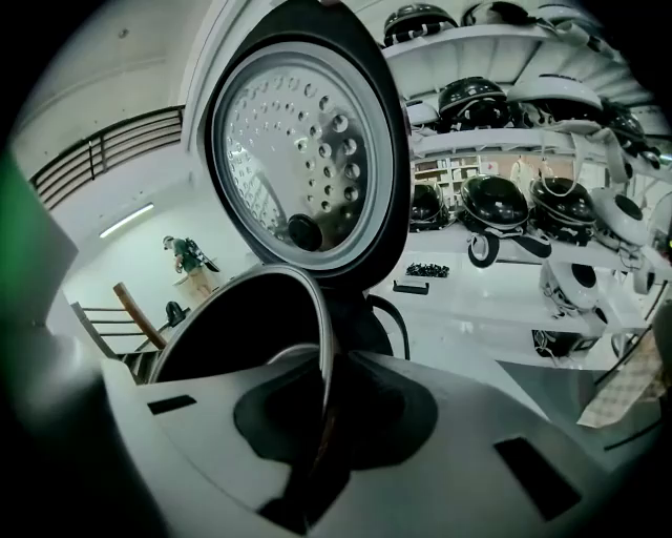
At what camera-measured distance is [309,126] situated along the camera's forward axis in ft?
0.336

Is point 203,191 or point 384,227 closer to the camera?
point 384,227

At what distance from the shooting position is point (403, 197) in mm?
93

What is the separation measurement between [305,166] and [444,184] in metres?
6.132

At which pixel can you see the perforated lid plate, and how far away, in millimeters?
[298,159], 123 millimeters

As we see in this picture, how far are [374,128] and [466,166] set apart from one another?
6.197 meters

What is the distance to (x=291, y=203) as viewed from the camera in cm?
15.2

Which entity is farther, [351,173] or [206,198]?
[206,198]

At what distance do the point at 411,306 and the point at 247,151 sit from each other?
807 millimetres

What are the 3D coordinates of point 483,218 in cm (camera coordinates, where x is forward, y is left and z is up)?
(53.5, -62.6, 23.9)

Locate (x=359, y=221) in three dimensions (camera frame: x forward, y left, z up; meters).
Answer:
(0.126, -0.016, 0.042)

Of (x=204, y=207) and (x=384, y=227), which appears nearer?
(x=384, y=227)

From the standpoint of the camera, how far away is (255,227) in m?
0.213

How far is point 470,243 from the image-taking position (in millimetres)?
537

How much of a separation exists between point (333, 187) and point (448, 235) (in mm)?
768

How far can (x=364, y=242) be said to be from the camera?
0.132 m

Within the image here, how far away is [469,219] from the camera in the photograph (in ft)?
2.049

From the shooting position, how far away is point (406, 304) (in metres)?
0.728
